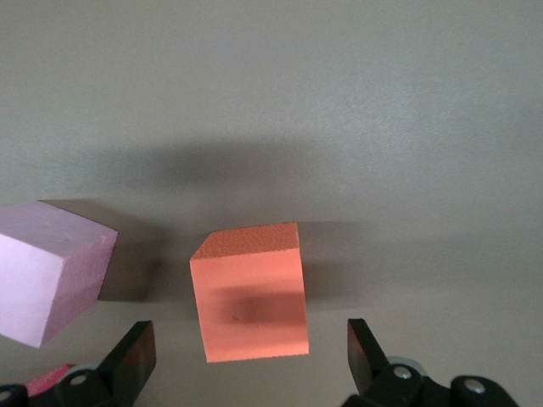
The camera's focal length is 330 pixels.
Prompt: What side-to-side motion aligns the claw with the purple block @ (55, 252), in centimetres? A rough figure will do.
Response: 11 centimetres left

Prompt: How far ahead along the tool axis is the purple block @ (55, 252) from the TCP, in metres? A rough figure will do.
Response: about 0.02 metres

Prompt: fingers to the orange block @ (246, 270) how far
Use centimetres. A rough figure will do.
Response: about 3 centimetres

